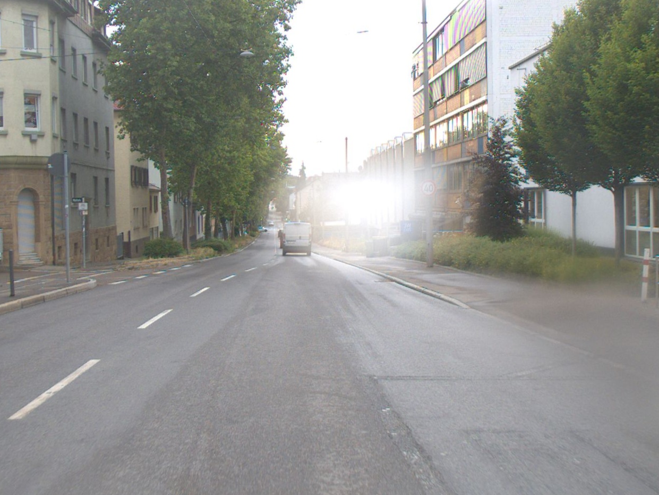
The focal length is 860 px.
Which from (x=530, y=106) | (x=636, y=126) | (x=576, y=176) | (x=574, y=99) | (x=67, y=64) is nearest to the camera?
(x=636, y=126)

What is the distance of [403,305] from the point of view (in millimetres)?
16634

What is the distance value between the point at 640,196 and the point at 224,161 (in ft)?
109

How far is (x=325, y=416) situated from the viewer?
22.7 ft

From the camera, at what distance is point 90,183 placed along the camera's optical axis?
46394mm

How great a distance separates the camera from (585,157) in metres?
22.6

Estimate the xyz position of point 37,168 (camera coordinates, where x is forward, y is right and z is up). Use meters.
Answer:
(36.85, -12.70, 3.27)

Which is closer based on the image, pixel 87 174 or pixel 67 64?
pixel 67 64

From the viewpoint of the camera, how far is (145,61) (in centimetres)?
3981

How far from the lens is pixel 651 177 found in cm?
2048

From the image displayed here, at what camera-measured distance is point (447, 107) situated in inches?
2532

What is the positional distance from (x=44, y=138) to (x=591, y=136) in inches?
928

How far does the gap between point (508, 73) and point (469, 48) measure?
5.64 m

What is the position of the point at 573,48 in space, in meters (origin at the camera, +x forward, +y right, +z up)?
(22.54, 6.39, 4.97)

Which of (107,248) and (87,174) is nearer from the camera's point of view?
(87,174)

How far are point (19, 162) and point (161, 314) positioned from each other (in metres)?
24.0

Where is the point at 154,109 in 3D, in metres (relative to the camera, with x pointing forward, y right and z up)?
(36.57, -7.56, 5.66)

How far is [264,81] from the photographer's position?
42.7 metres

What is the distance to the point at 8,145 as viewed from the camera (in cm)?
3562

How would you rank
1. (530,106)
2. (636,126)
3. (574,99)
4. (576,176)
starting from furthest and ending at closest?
(530,106) → (576,176) → (574,99) → (636,126)

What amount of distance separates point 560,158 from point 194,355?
610 inches

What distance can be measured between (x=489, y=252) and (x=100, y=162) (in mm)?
30420

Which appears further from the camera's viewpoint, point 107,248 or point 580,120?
point 107,248
